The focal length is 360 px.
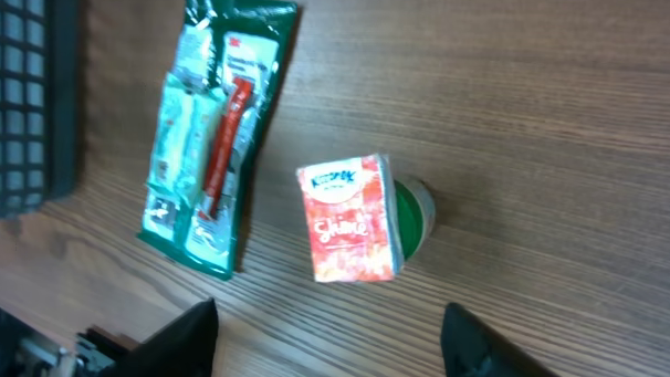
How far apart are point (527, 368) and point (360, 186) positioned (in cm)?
15.2

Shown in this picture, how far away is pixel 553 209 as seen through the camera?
0.265 m

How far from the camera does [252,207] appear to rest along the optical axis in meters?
0.375

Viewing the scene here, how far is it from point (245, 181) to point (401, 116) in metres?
0.171

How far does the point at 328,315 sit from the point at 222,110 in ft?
0.747

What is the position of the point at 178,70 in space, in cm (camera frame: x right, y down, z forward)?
(-17.1, -12.9, 38.7)

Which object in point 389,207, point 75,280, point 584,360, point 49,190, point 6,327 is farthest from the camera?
point 6,327

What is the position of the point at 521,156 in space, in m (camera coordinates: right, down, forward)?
(0.140, -0.024, 0.270)

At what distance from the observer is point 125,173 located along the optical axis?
453 mm

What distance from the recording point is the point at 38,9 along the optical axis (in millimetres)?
420

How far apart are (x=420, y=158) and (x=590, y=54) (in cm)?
13.6

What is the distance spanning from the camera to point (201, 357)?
0.083 meters

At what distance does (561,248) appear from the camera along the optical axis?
26.5cm

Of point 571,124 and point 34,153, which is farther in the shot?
point 34,153

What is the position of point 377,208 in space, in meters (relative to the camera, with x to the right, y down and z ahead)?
(0.024, 0.011, 0.207)

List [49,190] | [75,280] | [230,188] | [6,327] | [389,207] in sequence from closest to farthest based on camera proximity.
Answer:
[389,207], [230,188], [49,190], [75,280], [6,327]

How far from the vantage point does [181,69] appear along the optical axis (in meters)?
0.385

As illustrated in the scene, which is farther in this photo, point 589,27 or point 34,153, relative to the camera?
point 34,153

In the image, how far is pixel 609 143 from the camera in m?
0.248

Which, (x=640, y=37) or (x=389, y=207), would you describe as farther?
(x=640, y=37)

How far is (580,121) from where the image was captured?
25.3 cm

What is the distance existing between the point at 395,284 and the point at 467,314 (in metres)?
0.242
